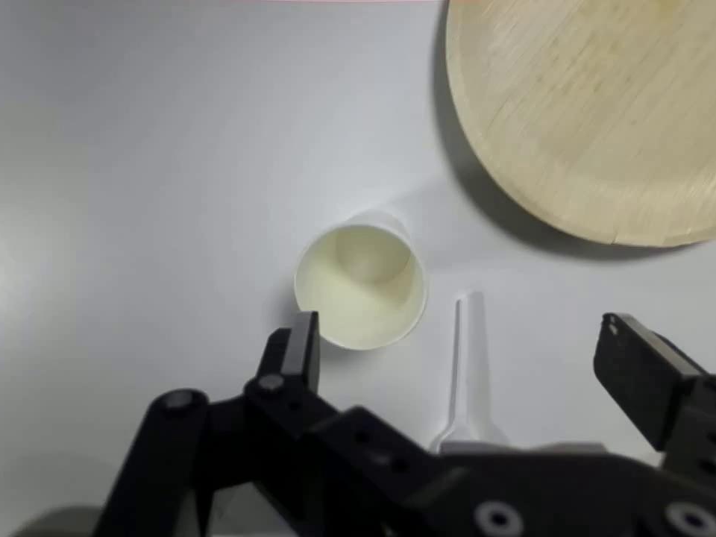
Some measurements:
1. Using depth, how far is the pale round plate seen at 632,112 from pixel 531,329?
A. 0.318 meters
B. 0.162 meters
B
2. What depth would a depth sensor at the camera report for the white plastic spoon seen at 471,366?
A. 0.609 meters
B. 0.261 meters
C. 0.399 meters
C
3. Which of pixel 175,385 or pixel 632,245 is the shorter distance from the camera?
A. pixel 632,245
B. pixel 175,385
A
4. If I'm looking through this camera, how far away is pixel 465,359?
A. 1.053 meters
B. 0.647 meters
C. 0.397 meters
C
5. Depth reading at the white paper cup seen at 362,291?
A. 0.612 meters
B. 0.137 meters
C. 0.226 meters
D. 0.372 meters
D
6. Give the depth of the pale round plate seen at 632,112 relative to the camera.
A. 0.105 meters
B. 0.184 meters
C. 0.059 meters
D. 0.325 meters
D
